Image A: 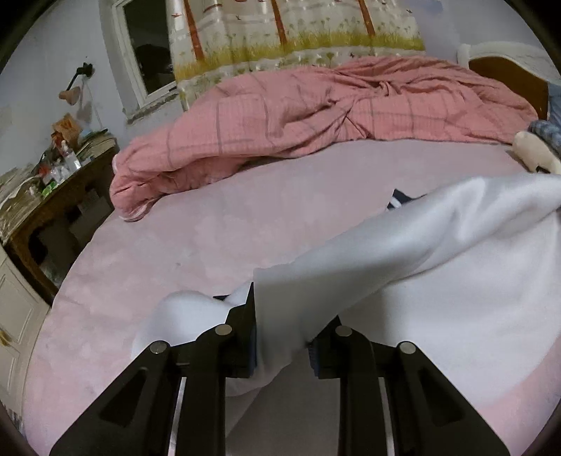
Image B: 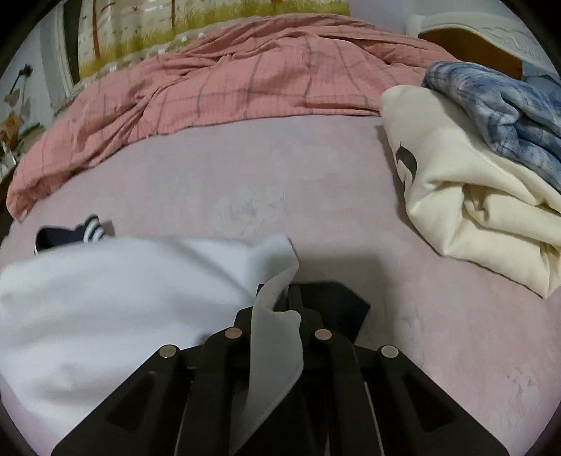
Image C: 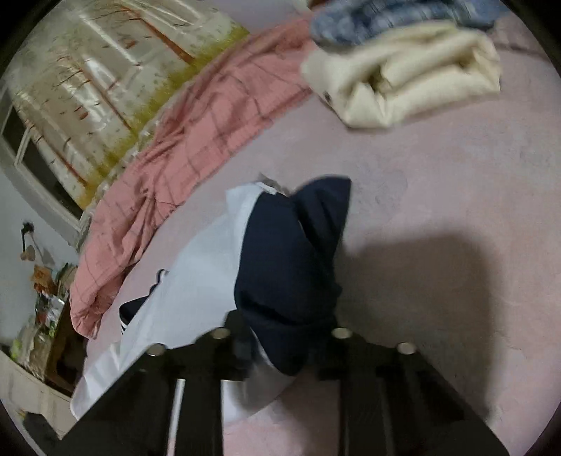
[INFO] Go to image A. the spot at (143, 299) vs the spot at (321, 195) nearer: the spot at (143, 299)
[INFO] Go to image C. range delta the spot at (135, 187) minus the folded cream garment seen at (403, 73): 43.0 cm
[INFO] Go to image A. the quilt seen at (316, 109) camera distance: 48.6 cm
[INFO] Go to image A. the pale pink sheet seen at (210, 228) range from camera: 33.6 cm
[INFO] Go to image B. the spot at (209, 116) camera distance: 35.8 cm
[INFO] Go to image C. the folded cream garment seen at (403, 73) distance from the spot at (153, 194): 65.3 cm
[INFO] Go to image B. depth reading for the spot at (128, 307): 12.7 cm
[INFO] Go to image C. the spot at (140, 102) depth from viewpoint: 74.9 cm
